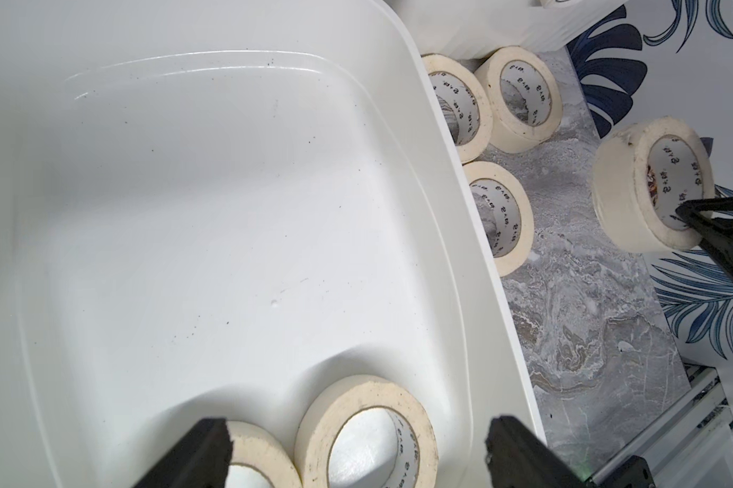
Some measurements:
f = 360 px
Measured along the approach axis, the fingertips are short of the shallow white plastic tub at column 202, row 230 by 0.208 m.
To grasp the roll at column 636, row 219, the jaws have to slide right.
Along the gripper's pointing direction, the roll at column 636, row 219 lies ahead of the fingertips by 0.233 m.
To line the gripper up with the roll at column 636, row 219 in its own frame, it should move 0.252 m right and 0.043 m down.
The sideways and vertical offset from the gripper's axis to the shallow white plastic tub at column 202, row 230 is 0.131 m left and 0.041 m down.
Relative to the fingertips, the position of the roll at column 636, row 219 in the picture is higher.
